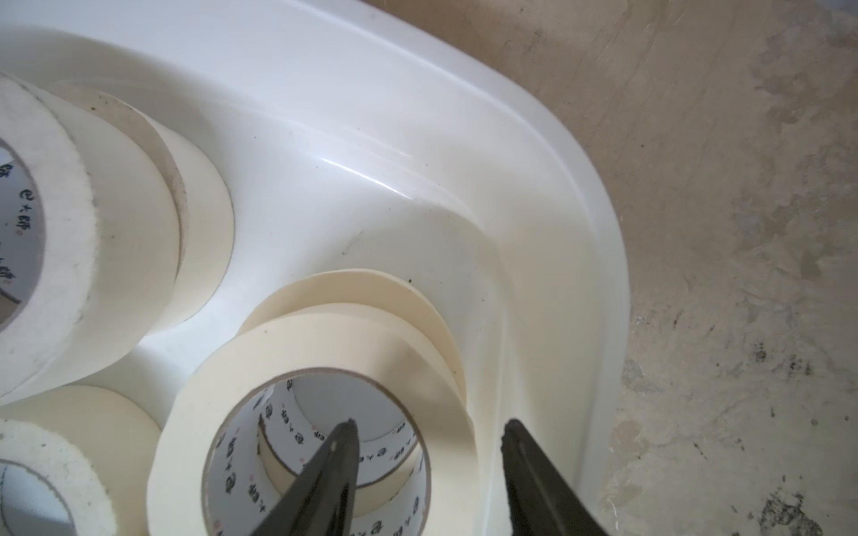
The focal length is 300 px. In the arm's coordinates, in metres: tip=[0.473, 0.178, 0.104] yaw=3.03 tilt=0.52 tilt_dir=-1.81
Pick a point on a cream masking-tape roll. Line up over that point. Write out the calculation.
Cream masking-tape roll: pixel (78, 440)
Where the gripper would land: (426, 424)
Gap right in the picture ~ -0.158 m
Gap up in the picture ~ -0.023 m
Picture right, in the arm's axes = (cos(yaw), sin(yaw)) = (cos(3.03), sin(3.03)) = (-0.994, 0.111)
Picture up, in the arm's axes = (-sin(yaw), cos(yaw)) = (-0.111, -0.994)
Move = gap right * picture right + gap up * picture up = -0.158 * (-0.994, 0.111) + (-0.023) * (-0.111, -0.994) = (0.160, 0.005) m
Target = tip + move = (0.473, 0.178) + (0.160, 0.005) = (0.633, 0.183) m
Length of the move = sqrt(0.160**2 + 0.005**2) = 0.160 m
Lined up before moving (within 0.02 m)? 0.160 >= 0.02, so no
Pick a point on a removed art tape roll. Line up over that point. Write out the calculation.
Removed art tape roll: pixel (192, 177)
Where the gripper would land: (426, 424)
Gap right in the picture ~ -0.111 m
Gap up in the picture ~ 0.093 m
Picture right, in the arm's axes = (cos(yaw), sin(yaw)) = (cos(3.03), sin(3.03)) = (-0.994, 0.111)
Picture up, in the arm's axes = (-sin(yaw), cos(yaw)) = (-0.111, -0.994)
Move = gap right * picture right + gap up * picture up = -0.111 * (-0.994, 0.111) + 0.093 * (-0.111, -0.994) = (0.100, -0.105) m
Target = tip + move = (0.473, 0.178) + (0.100, -0.105) = (0.573, 0.073) m
Length of the move = sqrt(0.100**2 + (-0.105)**2) = 0.145 m
Lined up before moving (within 0.02 m)? 0.145 >= 0.02, so no
